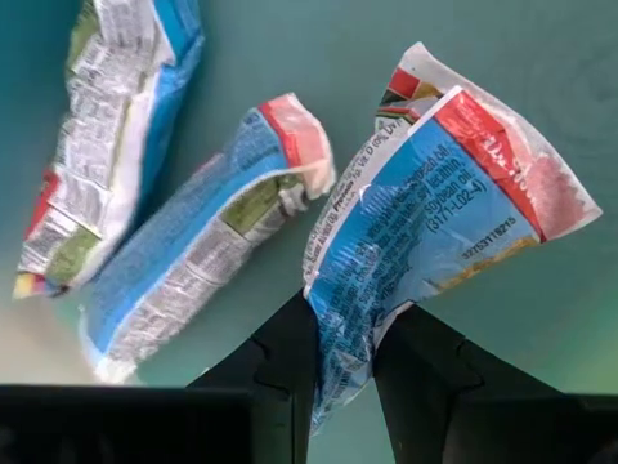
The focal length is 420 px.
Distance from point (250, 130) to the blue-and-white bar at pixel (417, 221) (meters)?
I get 0.06 meters.

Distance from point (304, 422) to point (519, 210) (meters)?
I get 0.05 meters.

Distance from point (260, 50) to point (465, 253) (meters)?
I get 0.09 meters.

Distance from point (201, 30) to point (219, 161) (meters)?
I get 0.05 meters.

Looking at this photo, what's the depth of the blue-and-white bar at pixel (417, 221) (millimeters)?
77 millimeters.

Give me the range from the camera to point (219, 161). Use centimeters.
12 centimeters.

